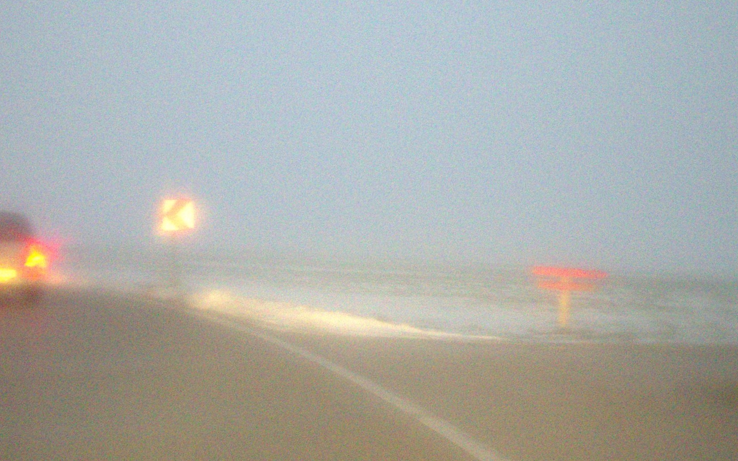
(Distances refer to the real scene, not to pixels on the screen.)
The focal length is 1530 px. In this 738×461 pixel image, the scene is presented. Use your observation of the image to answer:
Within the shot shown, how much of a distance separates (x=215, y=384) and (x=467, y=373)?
7.68 feet

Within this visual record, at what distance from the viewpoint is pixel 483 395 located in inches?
490

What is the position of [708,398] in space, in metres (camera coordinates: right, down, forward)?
(2.83, 1.39, 12.71)

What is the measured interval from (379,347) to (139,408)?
19.7 ft

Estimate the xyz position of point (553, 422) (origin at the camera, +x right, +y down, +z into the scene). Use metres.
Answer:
(1.34, 1.38, 11.05)

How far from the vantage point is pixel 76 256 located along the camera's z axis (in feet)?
71.6

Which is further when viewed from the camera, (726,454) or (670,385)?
(670,385)

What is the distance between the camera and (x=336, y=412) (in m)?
11.5

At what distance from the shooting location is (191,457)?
32.1 feet

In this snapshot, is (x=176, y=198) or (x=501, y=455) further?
(x=176, y=198)

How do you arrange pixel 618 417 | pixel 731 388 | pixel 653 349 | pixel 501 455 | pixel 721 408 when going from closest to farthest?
pixel 501 455, pixel 618 417, pixel 721 408, pixel 731 388, pixel 653 349

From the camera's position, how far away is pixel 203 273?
24989mm

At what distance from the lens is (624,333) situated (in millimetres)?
23331

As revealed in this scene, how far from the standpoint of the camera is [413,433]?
415 inches

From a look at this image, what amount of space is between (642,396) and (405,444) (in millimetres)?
3269

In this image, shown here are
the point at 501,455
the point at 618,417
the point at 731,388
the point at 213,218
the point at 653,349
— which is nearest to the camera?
the point at 501,455

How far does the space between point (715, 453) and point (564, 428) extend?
1.39 meters

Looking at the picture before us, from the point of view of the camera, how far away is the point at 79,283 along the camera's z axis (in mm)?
21795

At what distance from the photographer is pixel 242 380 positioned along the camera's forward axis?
13.7 m

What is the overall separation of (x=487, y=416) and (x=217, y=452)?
2291mm

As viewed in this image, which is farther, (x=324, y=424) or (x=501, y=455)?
(x=324, y=424)

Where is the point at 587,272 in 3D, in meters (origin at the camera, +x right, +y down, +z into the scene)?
(3.17, 0.61, 22.18)

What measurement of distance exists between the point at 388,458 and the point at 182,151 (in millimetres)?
15878
